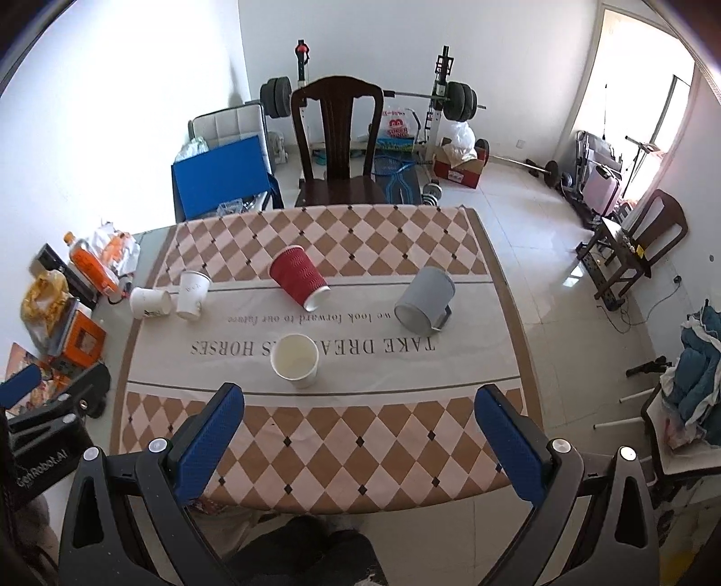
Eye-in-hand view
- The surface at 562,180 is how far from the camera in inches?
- about 81.1 inches
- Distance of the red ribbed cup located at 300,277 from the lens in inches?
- about 20.0 inches
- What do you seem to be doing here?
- Handling or sorting cups
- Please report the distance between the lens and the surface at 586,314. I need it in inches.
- about 54.3 inches
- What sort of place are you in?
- You are in a white-walled room with a table, wooden chairs and barbells.
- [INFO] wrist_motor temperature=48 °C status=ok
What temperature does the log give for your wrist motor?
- The log gives 48 °C for the wrist motor.
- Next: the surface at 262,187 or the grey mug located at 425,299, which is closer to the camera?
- the grey mug located at 425,299
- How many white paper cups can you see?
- You can see three white paper cups.
